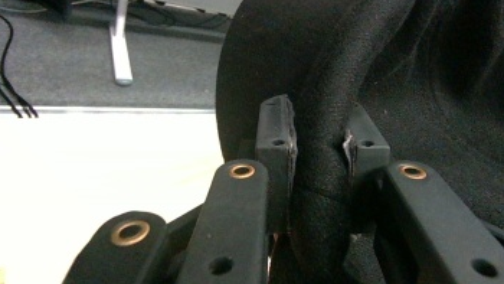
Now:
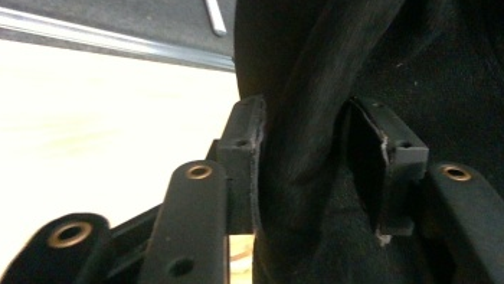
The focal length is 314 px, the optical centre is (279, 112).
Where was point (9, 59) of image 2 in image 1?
[151, 126]
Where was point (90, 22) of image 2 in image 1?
[162, 104]
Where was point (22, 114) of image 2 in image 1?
[167, 160]
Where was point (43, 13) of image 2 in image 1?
[128, 105]
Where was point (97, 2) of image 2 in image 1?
[164, 87]
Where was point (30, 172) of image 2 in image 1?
[182, 196]
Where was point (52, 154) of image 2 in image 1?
[191, 184]
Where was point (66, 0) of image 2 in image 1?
[143, 91]
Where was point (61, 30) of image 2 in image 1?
[143, 116]
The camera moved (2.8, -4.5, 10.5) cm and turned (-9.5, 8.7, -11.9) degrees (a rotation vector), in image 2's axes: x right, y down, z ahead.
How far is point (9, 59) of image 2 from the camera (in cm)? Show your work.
Match in image 1: (151, 126)
Lens distortion: small
Without the rotation = (151, 126) rotated by (9.5, -8.7, 11.9) degrees = (95, 38)
Shift in x = 95 - 9 = 86 px
Pixels from centre = 95 - 279 = -184 px
Depth = (focal length * move right - pixels from centre * move ahead) / shift = (314 * 2.8 - (-184) * 10.5) / 86 = (879.2 - (-1932)) / 86 = 2811.2 / 86 = 32.7 cm
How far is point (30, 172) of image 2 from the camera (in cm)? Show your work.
Match in image 1: (182, 196)
Lens distortion: small
Without the rotation = (182, 196) rotated by (9.5, -8.7, 11.9) degrees = (119, 119)
Shift in x = 119 - 30 = 89 px
Pixels from centre = 119 - 279 = -160 px
Depth = (focal length * move right - pixels from centre * move ahead) / shift = (314 * 2.8 - (-160) * 10.5) / 89 = (879.2 - (-1680)) / 89 = 2559.2 / 89 = 28.8 cm
